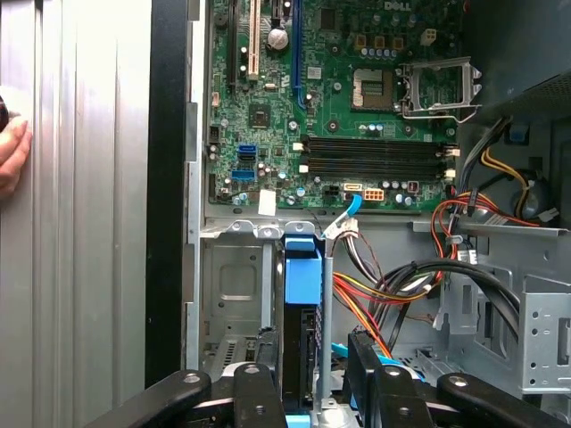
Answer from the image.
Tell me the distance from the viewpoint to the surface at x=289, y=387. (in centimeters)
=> 20.9 cm
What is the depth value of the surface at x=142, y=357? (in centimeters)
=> 35.3 cm
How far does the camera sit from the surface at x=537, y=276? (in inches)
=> 9.5 in
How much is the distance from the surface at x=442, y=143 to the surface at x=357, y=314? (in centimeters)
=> 18.5 cm
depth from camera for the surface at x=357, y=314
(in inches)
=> 11.4 in
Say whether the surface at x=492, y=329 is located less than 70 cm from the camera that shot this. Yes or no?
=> Yes
